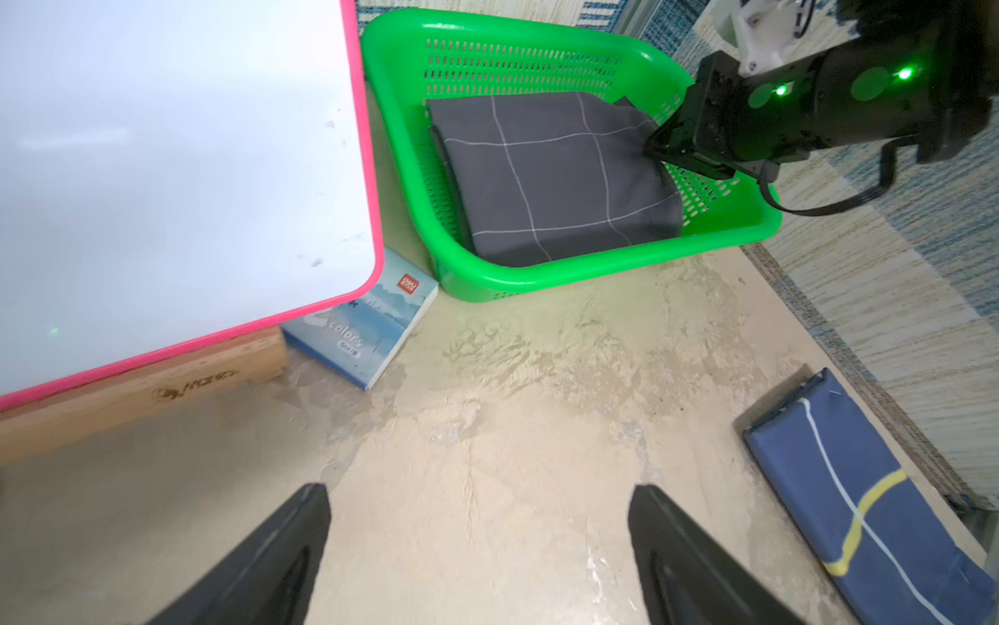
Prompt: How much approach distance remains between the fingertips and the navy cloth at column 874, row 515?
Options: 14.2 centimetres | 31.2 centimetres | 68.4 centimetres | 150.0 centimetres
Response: 14.2 centimetres

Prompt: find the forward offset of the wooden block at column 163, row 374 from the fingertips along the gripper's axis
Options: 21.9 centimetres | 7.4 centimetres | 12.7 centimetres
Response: 7.4 centimetres

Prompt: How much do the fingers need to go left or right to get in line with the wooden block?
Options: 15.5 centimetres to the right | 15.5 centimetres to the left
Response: 15.5 centimetres to the left

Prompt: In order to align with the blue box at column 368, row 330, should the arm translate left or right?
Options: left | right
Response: left

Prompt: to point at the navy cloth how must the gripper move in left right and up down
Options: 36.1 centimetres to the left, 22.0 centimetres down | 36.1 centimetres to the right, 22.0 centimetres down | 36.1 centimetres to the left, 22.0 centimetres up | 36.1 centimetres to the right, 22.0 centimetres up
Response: 36.1 centimetres to the right, 22.0 centimetres down

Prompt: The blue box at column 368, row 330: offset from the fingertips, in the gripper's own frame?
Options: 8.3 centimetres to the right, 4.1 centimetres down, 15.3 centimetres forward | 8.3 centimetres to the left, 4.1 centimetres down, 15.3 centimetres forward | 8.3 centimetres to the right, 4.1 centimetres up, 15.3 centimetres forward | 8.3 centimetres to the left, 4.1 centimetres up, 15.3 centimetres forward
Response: 8.3 centimetres to the left, 4.1 centimetres down, 15.3 centimetres forward

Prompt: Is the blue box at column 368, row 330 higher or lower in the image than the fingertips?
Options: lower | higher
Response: higher

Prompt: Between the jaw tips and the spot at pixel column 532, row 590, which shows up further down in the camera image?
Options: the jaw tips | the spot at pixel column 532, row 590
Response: the spot at pixel column 532, row 590

